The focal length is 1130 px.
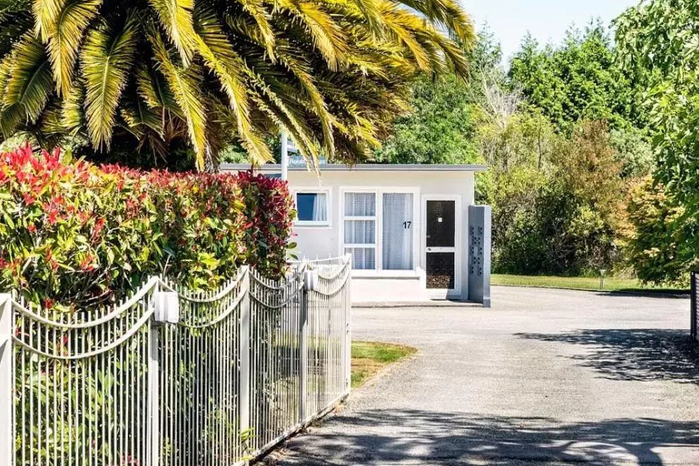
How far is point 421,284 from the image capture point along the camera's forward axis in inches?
1096

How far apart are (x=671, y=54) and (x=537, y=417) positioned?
9.87 meters

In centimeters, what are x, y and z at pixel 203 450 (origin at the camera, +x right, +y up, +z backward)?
(-97, -145, -757)

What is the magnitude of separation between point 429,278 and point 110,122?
1995 centimetres

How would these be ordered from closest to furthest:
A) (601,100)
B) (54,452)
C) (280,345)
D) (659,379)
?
(54,452), (280,345), (659,379), (601,100)

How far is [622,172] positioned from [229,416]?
39338 mm

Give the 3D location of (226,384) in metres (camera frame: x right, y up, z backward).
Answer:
(-0.88, -1.09, -8.17)

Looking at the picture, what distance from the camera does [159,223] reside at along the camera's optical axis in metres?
7.51

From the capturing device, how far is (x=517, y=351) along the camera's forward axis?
1725 centimetres

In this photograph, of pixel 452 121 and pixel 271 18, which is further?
pixel 452 121

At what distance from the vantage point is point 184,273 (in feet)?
26.7

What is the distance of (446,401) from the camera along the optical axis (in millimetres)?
12237

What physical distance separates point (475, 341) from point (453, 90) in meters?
30.9

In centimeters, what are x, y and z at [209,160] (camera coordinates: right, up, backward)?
(-150, 78, -1211)

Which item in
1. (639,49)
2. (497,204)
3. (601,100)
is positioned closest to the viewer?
(639,49)

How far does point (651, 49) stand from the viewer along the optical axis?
65.1ft

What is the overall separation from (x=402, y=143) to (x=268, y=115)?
35.5 meters

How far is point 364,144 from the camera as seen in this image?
1421cm

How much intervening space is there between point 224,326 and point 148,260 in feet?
3.50

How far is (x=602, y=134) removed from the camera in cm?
4097

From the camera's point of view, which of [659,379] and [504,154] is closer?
[659,379]

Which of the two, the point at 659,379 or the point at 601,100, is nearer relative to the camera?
the point at 659,379

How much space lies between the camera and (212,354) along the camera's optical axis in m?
7.87
